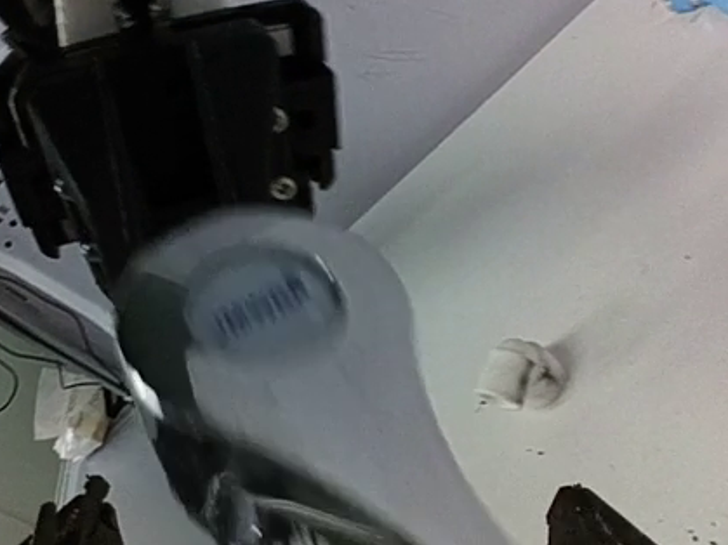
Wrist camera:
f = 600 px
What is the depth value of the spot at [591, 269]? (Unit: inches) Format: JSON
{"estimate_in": 16.6}
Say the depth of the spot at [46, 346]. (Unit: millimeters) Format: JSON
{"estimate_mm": 729}
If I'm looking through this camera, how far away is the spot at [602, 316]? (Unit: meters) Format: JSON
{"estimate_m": 0.394}
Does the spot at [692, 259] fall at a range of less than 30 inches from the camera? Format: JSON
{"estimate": true}
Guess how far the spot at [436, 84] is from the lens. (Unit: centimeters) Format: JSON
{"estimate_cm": 64.1}
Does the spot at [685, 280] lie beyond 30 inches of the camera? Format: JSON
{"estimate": false}
